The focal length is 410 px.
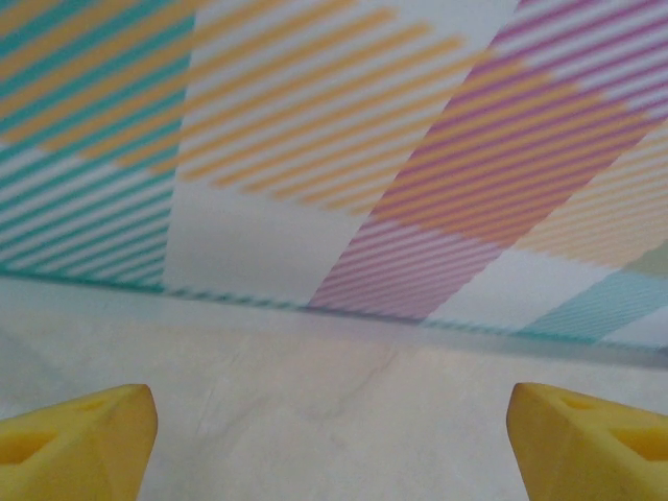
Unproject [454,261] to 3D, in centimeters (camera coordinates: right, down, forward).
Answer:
(7.1, 0.5, 23.1)

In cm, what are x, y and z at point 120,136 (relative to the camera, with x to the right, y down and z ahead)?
(-7.5, -4.2, 14.7)

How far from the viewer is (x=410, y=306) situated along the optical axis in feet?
0.89

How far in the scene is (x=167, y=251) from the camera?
0.20m

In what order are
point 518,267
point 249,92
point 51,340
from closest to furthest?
point 249,92 < point 51,340 < point 518,267

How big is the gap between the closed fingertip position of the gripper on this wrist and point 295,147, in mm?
100

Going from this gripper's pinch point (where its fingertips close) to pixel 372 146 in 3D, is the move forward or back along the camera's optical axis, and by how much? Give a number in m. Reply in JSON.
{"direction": "forward", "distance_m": 0.067}

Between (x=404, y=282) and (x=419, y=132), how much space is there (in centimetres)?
11.2

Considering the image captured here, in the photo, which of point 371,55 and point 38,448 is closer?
point 38,448

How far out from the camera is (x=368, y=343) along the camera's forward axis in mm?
249

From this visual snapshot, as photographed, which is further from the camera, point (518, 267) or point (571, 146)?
point (518, 267)

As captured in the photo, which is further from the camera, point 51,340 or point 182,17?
point 51,340

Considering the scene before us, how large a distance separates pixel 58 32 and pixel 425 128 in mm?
121

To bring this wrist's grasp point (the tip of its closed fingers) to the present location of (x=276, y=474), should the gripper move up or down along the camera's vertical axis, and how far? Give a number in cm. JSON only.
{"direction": "down", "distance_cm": 6.9}

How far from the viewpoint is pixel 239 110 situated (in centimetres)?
14.2

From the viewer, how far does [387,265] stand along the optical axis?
0.756ft

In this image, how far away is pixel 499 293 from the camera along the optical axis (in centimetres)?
26.7

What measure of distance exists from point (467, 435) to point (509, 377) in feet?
0.20

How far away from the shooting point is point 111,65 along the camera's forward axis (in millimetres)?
126

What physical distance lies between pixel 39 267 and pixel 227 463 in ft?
0.45

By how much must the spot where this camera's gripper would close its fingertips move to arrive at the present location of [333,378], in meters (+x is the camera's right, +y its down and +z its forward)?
(0.002, 0.035, 0.135)

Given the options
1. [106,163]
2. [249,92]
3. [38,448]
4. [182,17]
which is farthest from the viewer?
[106,163]

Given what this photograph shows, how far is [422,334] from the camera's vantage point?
28.3cm

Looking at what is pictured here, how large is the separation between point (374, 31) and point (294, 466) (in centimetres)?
18.6

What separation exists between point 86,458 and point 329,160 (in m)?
0.13

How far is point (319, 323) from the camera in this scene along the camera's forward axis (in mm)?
258

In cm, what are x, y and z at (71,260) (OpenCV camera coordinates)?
(-12.9, 0.4, 20.5)
